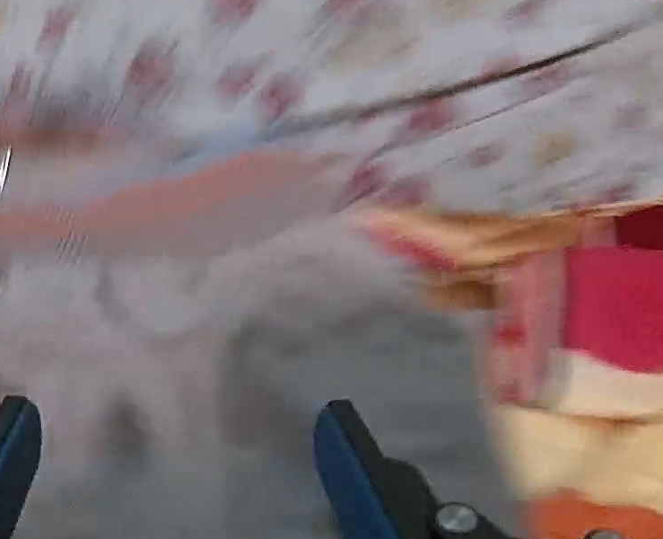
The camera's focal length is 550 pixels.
Question: Compute the depth of point (461, 71) in camera coordinates. Report lengths in centimetres.
Answer: 28.1

Question: Out of point (523, 408) and point (475, 251), which one is the farther away?
Answer: point (475, 251)

Question: How far is point (556, 440) from where the picture was taken in centimetres?
Answer: 20.1

Question: What's the depth of point (366, 43) in this frame in centimetres?
Answer: 27.2

